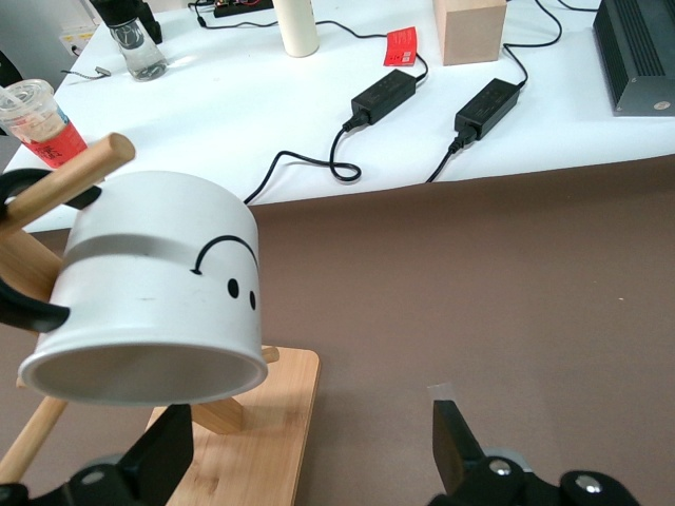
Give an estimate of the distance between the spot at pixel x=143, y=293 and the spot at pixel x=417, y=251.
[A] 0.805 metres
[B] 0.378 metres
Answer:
B
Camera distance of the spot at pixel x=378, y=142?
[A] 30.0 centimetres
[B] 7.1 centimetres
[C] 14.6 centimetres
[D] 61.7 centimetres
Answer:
D
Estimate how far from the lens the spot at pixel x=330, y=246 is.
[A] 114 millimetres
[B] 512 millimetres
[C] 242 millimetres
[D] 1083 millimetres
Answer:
B
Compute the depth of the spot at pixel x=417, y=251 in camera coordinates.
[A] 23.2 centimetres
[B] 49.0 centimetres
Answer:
B
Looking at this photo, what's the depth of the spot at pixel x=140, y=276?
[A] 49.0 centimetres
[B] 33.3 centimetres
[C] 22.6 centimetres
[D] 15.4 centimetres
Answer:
D
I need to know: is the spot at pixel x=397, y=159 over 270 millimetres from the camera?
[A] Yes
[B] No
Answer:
A
